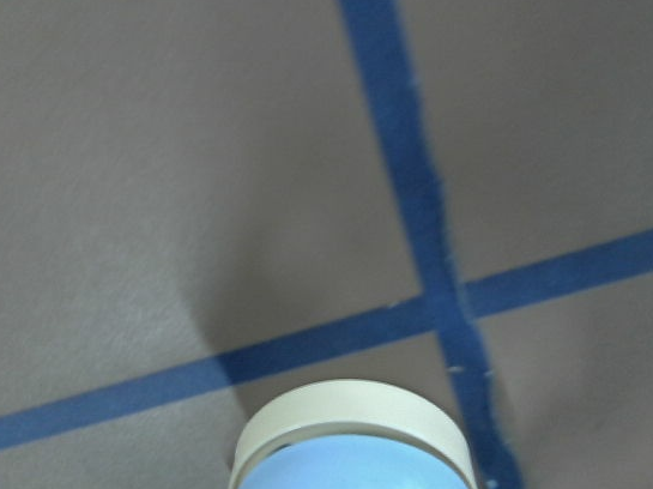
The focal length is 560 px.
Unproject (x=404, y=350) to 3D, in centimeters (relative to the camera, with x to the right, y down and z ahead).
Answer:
(2.0, 2.7, 14.5)

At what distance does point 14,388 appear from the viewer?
155 mm

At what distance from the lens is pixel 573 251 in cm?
13.2

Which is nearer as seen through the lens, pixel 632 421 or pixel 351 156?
pixel 351 156

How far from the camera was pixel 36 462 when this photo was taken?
0.165m

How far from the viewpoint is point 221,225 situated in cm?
13.2

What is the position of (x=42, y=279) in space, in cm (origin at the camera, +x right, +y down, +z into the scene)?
(-7.2, 0.9, 14.0)

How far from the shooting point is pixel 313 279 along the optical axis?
0.449 ft

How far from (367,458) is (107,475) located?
8.8 centimetres

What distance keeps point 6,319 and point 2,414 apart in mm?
33

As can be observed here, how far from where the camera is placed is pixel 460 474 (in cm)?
13.6

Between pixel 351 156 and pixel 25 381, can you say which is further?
pixel 25 381

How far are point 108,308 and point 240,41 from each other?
2.97 inches

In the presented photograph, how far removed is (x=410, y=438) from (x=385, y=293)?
1.37 inches

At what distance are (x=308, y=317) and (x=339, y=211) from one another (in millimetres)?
30

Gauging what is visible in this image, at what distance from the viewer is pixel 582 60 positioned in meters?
0.114

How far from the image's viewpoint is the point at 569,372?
0.480ft

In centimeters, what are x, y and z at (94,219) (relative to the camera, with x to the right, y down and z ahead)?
(-5.6, -0.6, 13.2)

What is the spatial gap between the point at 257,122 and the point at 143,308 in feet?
0.189

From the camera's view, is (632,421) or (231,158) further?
(632,421)

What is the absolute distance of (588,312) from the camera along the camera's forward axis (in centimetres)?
13.9
